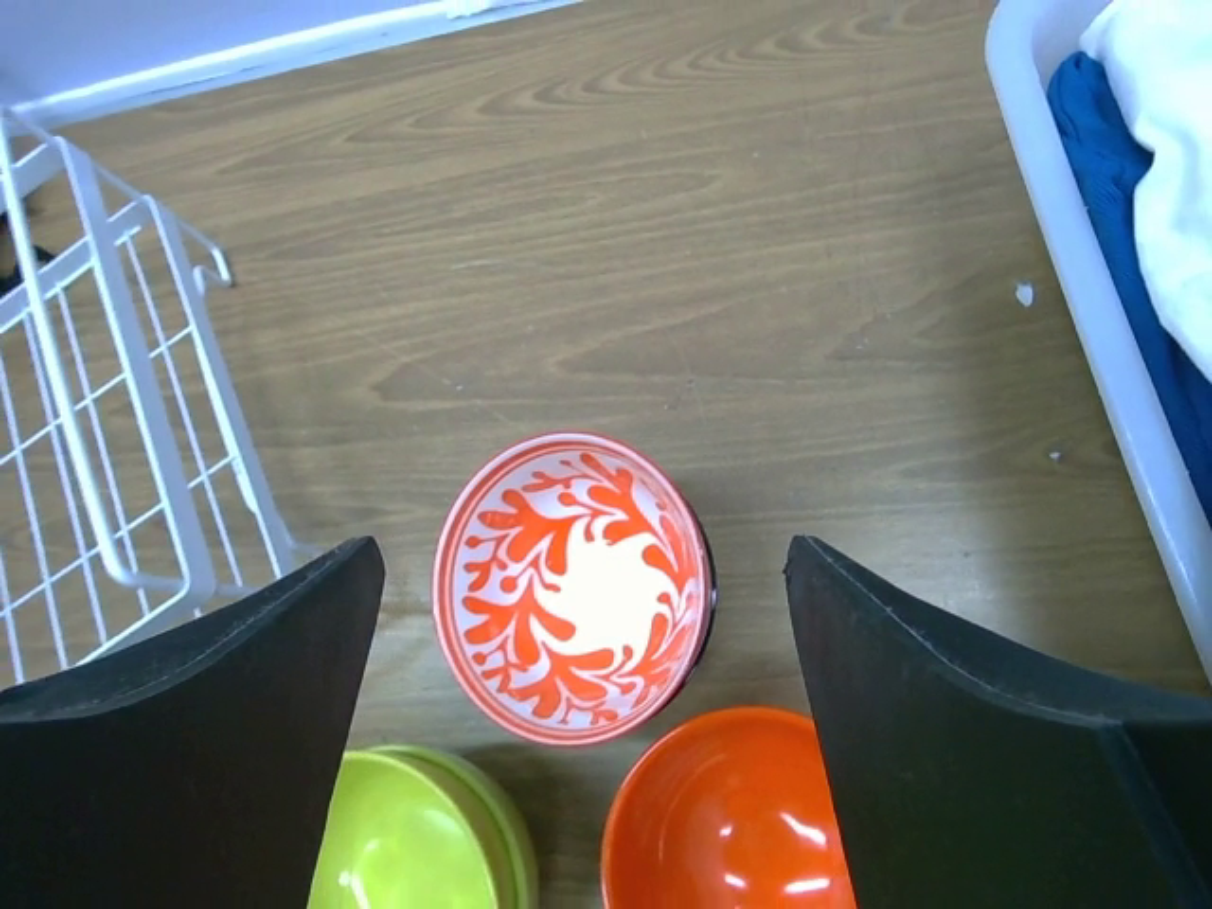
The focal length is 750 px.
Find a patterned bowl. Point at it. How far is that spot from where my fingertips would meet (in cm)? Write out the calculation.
Where the fingertips would meet: pixel (580, 557), depth: about 14.9 cm
Patterned bowl: pixel (574, 597), depth: about 31.9 cm
Ahead = object depth - fingertip depth = 31.9 - 14.9 = 17.0 cm
Right of the fingertips: about -1.0 cm
Down from the fingertips: about 4.0 cm
Straight-line distance = sqrt(ahead^2 + right^2 + down^2) = sqrt(17.0^2 + (-1.0)^2 + 4.0^2) = 17.5 cm
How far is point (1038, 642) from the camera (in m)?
0.293
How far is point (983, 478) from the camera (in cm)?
31.4
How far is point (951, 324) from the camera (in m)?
0.334
